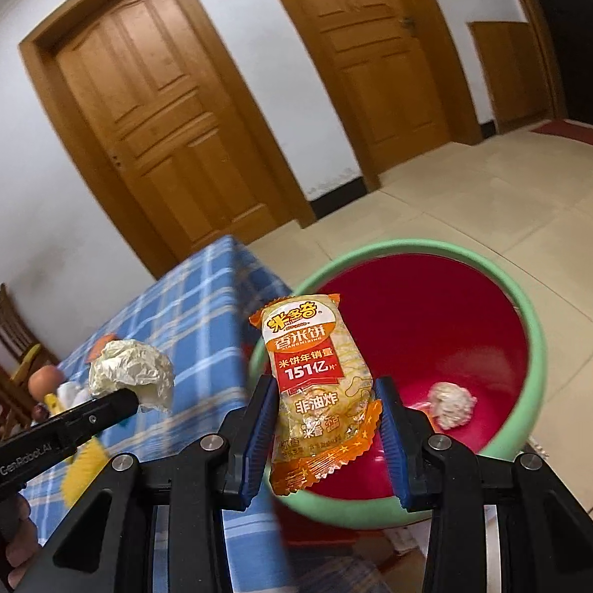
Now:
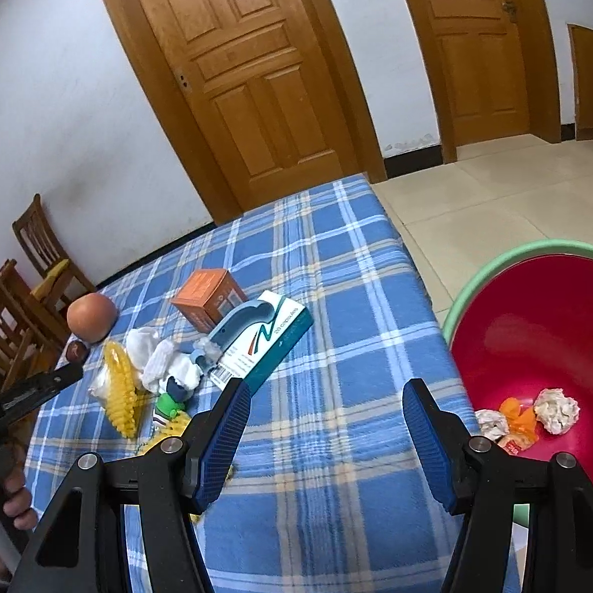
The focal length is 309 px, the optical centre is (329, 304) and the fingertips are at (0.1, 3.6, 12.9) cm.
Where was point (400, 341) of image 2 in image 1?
[208, 365]
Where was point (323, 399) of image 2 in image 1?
[162, 414]
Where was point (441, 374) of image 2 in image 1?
[226, 384]
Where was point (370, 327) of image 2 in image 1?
[193, 359]
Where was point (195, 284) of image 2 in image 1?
[98, 348]
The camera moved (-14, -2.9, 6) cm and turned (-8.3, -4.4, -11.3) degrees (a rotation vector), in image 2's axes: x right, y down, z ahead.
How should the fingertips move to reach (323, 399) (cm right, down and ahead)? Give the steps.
Same point in image 1: (162, 414)
Lens distortion: too large to triangulate
Estimated depth ≈ 19.6 cm
Right of the camera ≈ -0.4 cm
Down from the camera ≈ 6.2 cm
From the fingertips = (right, down, depth) - fingertips = (-0.4, 6.2, 19.6) - (0.1, 3.6, 12.9) = (-0.5, 2.6, 6.7) cm
If I closed now, would that point be between the fingertips? no
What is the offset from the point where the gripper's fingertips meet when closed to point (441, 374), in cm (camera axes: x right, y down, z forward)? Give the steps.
Same point in image 1: (226, 384)
Lens distortion: too large to triangulate
Estimated depth ≈ 18.0 cm
Right of the camera ≈ 6.9 cm
Down from the camera ≈ 4.3 cm
From the fingertips = (right, down, depth) - fingertips = (6.9, 4.3, 18.0) - (0.1, 3.6, 12.9) = (6.8, 0.7, 5.1) cm
If I closed now, would that point be between the fingertips? no
